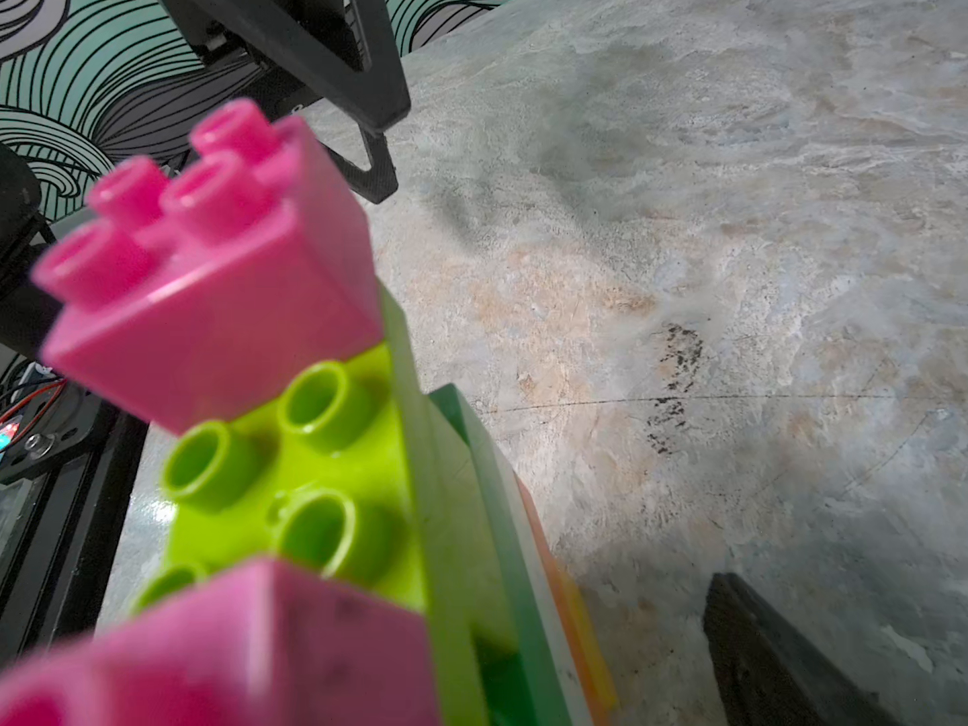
### how much the gripper must go left-right, up-down and front-back for touching the pink brick at pixel (216, 283)?
Left 3.1 centimeters / up 7.1 centimeters / back 1.7 centimeters

